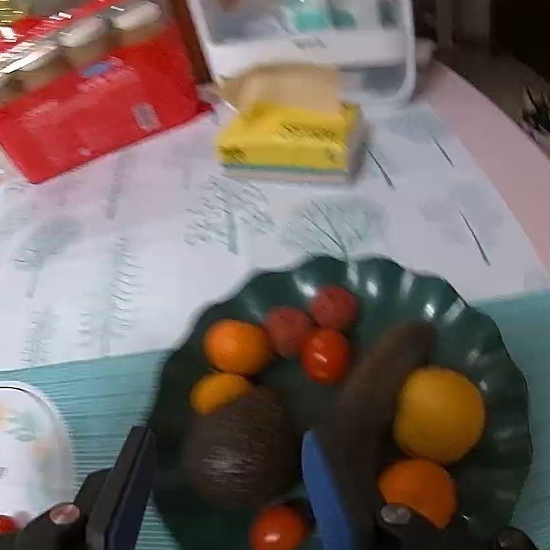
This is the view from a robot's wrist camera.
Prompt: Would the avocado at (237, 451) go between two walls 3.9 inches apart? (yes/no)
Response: yes

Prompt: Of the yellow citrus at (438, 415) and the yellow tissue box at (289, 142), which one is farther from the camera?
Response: the yellow tissue box

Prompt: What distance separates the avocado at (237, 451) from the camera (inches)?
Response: about 7.8 inches

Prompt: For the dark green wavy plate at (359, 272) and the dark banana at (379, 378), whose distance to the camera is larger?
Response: the dark green wavy plate

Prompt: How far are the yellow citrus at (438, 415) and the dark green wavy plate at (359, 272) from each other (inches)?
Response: about 5.0 inches

